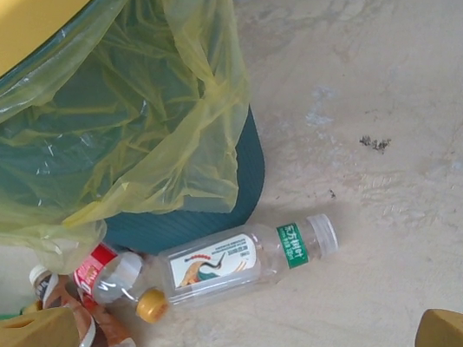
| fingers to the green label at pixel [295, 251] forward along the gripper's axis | 19 cm |
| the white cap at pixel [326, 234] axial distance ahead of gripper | 20 cm |
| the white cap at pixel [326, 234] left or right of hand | right |
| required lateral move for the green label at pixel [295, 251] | right |
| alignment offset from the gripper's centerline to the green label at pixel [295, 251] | right by 4 cm, down by 11 cm |
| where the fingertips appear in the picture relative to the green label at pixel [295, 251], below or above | below |
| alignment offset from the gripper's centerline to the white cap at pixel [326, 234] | right by 7 cm, down by 9 cm |
